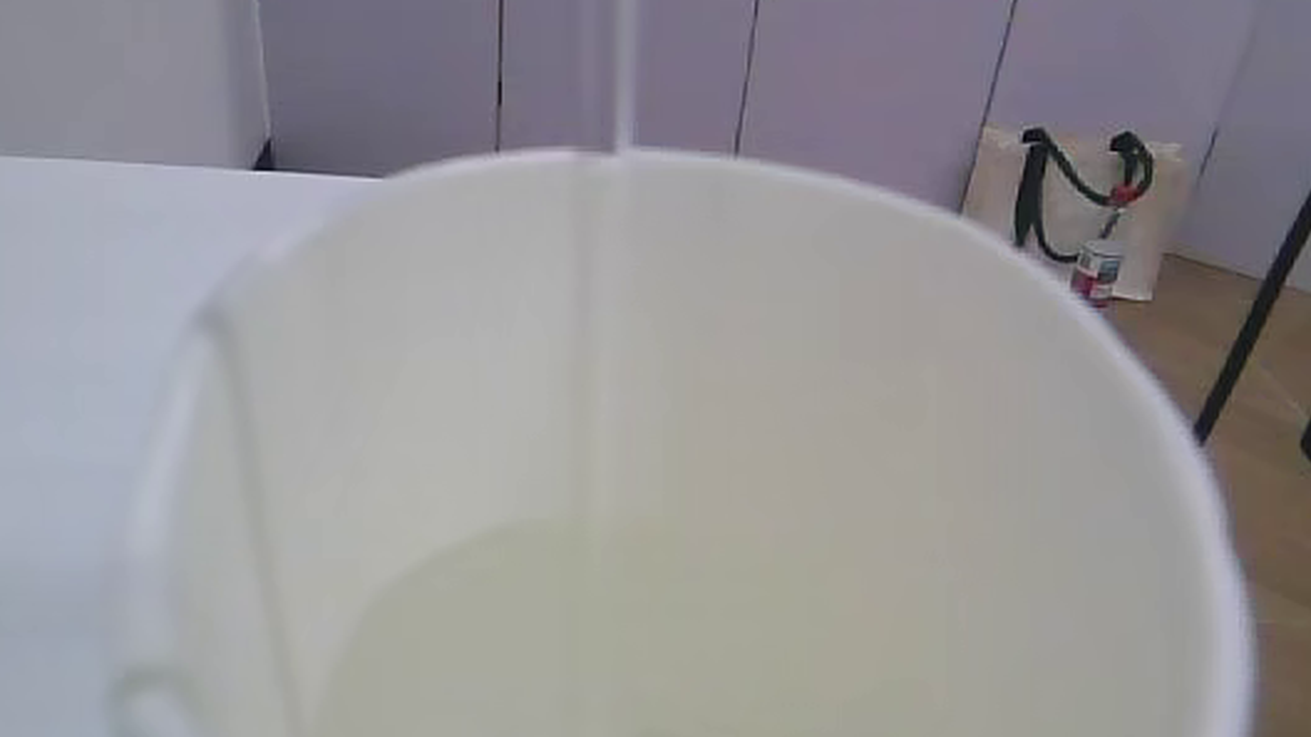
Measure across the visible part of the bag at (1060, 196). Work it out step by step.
True span ≈ 32.8 cm
Endpoints: (974, 173), (1175, 228)
Span in pixels = √((1175 − 974)² + (228 − 173)²) = 208 px
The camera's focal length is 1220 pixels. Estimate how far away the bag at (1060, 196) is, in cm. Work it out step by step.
Depth = focal length × true span ÷ span in pixels = 1220 × 32.8 ÷ 208 = 192.4 cm
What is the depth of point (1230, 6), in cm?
167.9
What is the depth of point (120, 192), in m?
0.45
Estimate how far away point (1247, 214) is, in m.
1.87
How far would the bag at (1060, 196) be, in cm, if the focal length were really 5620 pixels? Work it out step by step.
Depth = focal length × true span ÷ span in pixels = 5620 × 32.8 ÷ 208 = 886.2 cm
